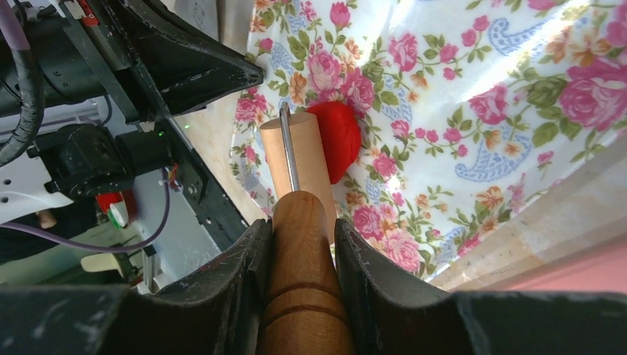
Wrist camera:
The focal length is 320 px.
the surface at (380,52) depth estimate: 0.19 m.
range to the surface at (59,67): 0.20 m.
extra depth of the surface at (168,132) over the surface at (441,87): 0.29 m.
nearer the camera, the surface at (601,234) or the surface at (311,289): The surface at (311,289).
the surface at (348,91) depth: 0.21 m.
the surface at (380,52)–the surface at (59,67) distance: 0.20 m.
